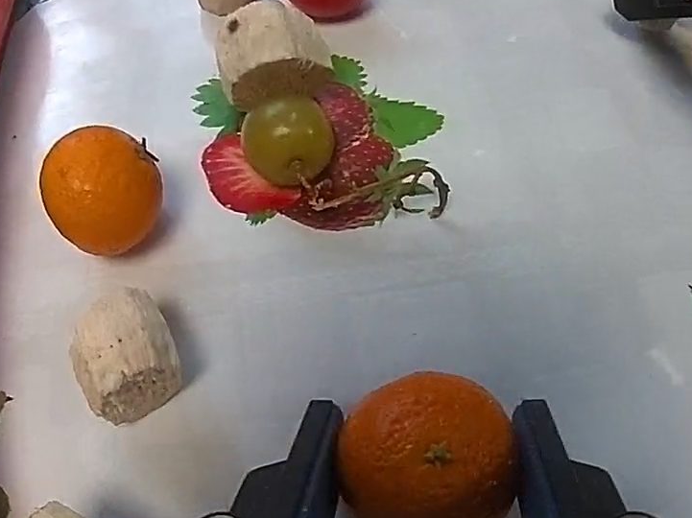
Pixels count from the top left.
To list the orange near (x=429, y=462) after the green fruit near (x=288, y=138) when naming things across the image from one edge to the other, which edge, left or right, do you begin at? left
Which direction, left or right as seen by the camera, moves the orange near (x=429, y=462) horizontally farther from the green fruit near (x=288, y=138)? right
With view-space z negative in front of the camera, would the orange near (x=429, y=462) or the green fruit near (x=288, y=138) have a z of smaller magnitude? Answer the green fruit near (x=288, y=138) or the orange near (x=429, y=462). the orange
Tearing strips off a print of this image starting at its top, which of the orange near (x=429, y=462) or the pale woody chunk is torn away first? the pale woody chunk
Say someone nudges the pale woody chunk straight toward the middle of the picture. Would it slide left or right? right
